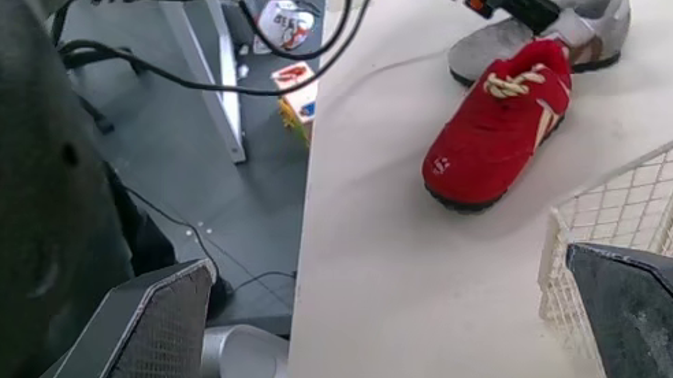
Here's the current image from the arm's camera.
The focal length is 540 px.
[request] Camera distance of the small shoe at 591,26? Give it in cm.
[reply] 44.5 cm from the camera.
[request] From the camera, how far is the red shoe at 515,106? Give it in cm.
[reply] Roughly 40.4 cm from the viewpoint.
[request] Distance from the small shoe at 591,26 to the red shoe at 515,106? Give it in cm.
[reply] Around 11.7 cm.
